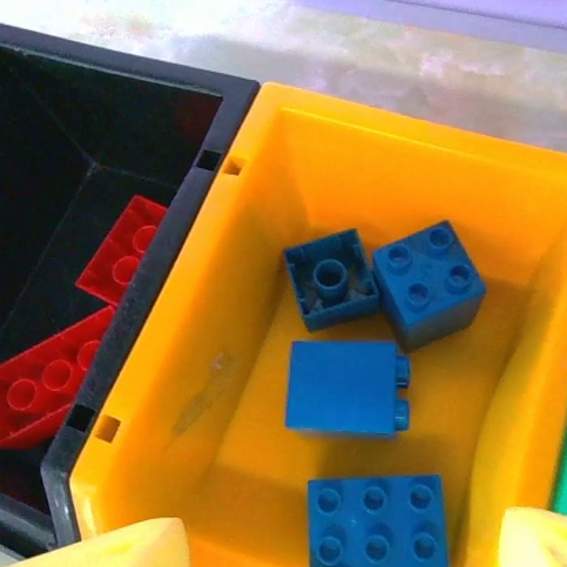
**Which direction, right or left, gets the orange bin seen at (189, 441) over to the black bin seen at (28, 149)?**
left

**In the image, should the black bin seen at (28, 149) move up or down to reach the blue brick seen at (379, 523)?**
down

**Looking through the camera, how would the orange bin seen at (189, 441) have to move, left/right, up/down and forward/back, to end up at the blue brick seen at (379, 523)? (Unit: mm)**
right 67, down 28 and back 2

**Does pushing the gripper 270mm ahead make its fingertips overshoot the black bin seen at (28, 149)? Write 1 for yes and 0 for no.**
1

